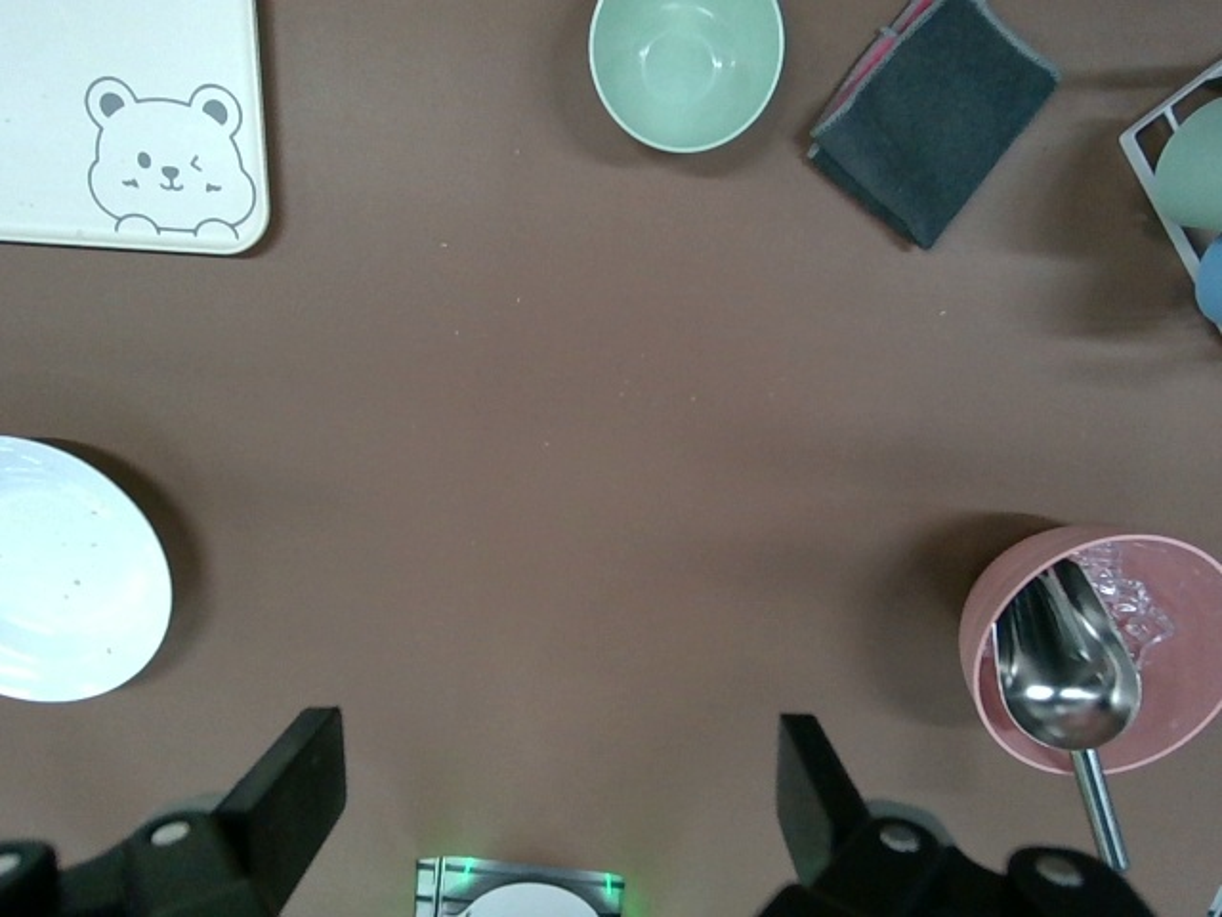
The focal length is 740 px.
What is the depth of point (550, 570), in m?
0.607
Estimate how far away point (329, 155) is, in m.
0.516
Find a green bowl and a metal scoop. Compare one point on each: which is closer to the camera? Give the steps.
Green bowl: pixel (684, 71), depth ≈ 49.3 cm
Metal scoop: pixel (1066, 673), depth ≈ 54.9 cm
Compare the depths: 49.3 < 54.9
Closer to the camera: green bowl
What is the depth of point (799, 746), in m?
0.134
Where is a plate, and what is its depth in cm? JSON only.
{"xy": [86, 597], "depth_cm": 60.4}
